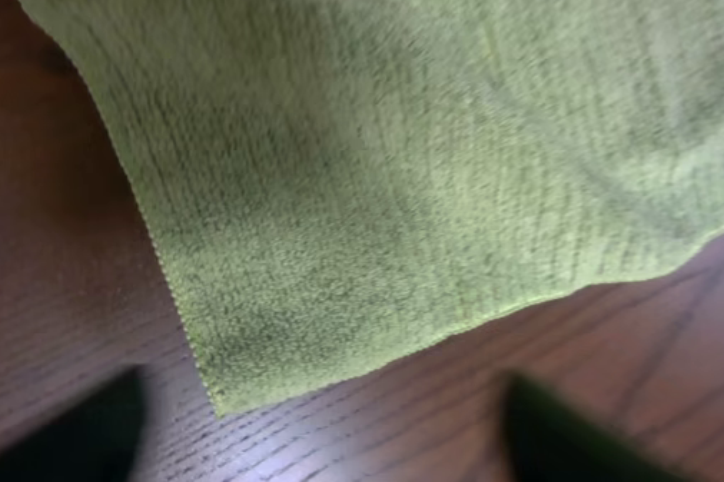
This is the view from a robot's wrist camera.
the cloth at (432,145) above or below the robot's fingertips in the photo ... above
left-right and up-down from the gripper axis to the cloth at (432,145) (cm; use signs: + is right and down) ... 4.2, -2.4
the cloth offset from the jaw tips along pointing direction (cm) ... 9.3
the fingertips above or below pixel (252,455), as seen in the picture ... above
